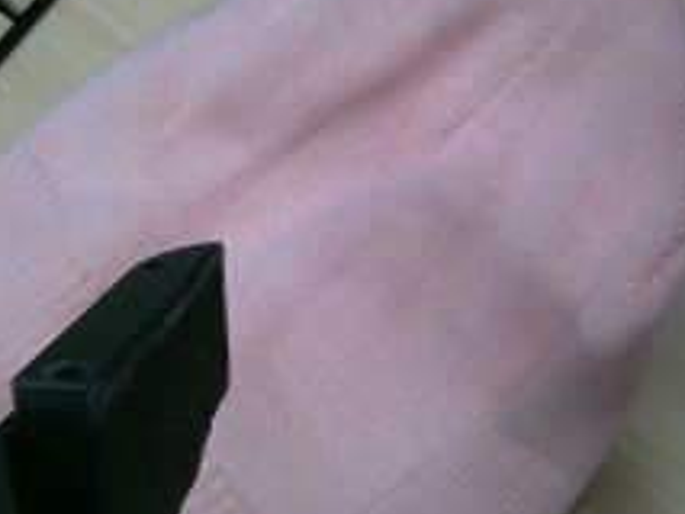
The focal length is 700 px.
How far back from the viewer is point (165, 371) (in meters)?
0.080

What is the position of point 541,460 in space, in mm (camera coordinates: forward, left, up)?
(137, -40, -41)

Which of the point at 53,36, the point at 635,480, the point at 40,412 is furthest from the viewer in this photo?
the point at 53,36

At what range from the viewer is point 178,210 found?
19.4cm

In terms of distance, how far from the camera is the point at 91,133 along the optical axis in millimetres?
204

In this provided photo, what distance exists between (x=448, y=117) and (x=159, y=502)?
0.121 meters

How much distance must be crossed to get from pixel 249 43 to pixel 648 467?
0.470 ft

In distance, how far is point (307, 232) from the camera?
17.9cm

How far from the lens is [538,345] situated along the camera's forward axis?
0.472 feet

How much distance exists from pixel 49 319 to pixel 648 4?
17.1cm

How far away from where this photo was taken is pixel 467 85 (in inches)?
6.60

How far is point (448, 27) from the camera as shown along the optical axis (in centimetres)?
16.4

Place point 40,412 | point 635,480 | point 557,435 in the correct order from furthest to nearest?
point 635,480
point 557,435
point 40,412

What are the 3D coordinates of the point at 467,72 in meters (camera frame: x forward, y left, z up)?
(0.167, -0.031, 0.045)

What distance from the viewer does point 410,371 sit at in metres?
0.161

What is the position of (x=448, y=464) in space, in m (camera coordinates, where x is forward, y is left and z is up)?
(0.146, -0.023, -0.043)

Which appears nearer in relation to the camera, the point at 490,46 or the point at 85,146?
the point at 490,46

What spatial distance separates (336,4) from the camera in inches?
6.71

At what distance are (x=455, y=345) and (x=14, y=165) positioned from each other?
146 millimetres

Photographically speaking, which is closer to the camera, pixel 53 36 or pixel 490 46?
pixel 490 46

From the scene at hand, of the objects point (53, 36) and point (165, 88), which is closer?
point (165, 88)

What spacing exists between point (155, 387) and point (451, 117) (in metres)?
0.116

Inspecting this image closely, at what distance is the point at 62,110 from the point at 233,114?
0.192ft
